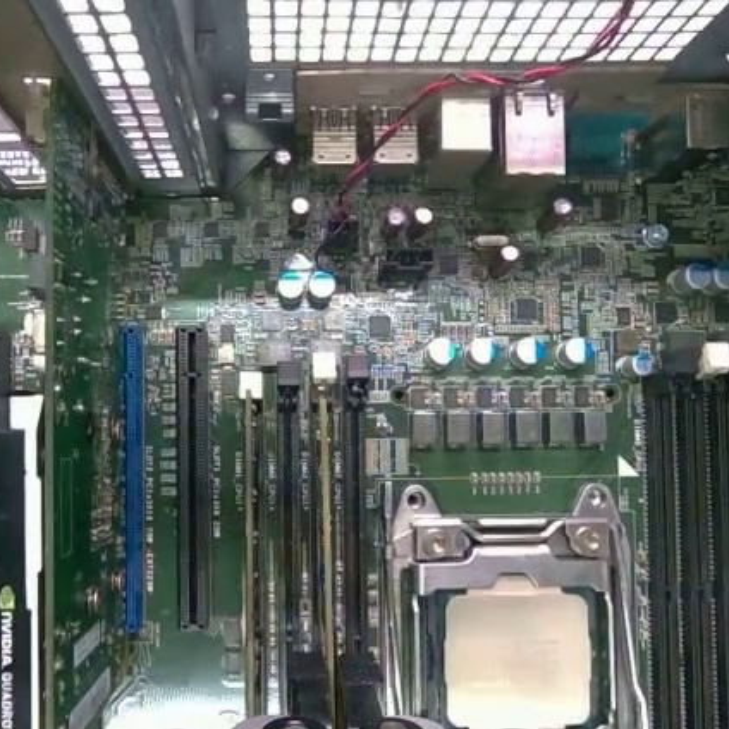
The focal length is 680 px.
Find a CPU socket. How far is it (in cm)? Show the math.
Position in the image: (520, 642)
Edges: (385, 628), (634, 625)
Span in pixels = sqrt((634 - 385)^2 + (628 - 625)^2) = 249 px
True span ≈ 7.6 cm
Distance = focal length * true span / span in pixels = 680 * 7.6 / 249 = 20.8 cm
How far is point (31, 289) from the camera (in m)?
0.209
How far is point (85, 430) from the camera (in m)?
0.160
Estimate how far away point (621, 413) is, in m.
0.211
